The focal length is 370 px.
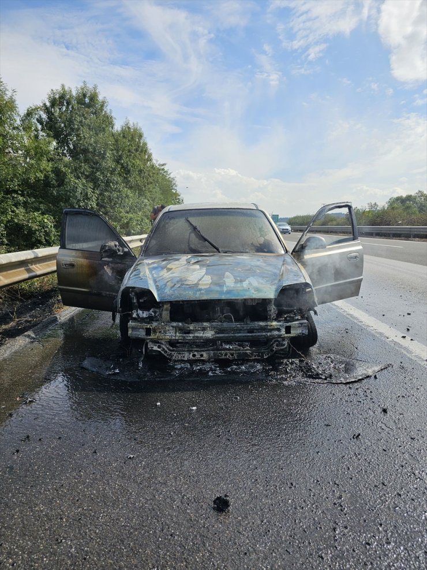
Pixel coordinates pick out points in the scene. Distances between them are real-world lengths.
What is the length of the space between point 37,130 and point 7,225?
9.63m

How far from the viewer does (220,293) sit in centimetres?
304

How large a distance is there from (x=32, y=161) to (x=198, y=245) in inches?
433

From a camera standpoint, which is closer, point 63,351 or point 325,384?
point 325,384

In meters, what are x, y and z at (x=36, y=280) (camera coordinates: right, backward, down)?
(-3.41, -7.07, -0.09)

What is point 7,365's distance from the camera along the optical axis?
3543 mm

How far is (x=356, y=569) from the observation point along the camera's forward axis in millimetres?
1370

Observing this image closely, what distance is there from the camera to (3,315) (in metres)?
5.12

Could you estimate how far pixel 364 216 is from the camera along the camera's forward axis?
35.6 m

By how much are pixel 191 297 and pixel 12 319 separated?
323 centimetres

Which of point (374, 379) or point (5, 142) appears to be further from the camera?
point (5, 142)

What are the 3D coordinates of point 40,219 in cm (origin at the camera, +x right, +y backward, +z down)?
(-599, -1272, -226)

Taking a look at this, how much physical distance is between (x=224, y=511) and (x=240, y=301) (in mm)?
1746

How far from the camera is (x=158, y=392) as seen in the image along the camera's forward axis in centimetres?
294

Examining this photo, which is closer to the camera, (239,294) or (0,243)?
(239,294)

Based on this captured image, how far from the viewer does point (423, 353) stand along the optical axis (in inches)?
148

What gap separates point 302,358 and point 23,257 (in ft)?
12.9

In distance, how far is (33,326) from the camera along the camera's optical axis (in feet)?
15.5

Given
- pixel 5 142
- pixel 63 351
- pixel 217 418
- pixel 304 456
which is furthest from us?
pixel 5 142

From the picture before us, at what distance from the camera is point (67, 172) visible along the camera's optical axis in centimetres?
1628

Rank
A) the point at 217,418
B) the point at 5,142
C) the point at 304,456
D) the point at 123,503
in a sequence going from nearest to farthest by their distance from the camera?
the point at 123,503, the point at 304,456, the point at 217,418, the point at 5,142

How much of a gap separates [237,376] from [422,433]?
1.44 m

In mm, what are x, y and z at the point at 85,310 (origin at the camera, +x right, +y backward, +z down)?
(-2098, -5992, 415)
